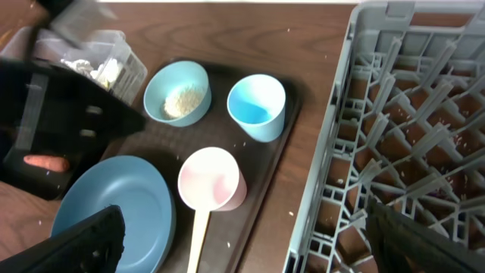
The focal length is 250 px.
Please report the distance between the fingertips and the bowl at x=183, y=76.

0.397 meters

